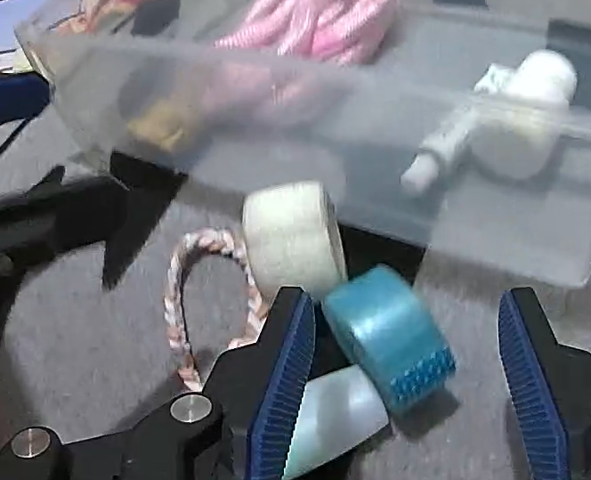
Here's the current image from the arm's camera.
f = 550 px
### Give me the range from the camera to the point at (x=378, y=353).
5.1 in

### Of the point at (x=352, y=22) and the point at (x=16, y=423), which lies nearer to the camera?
the point at (x=16, y=423)

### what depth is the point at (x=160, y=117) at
8.3 in

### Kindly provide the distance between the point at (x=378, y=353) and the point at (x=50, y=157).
8.8 in

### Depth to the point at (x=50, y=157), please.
10.9 in

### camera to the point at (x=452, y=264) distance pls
7.0 in

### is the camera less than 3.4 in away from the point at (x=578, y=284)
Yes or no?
no

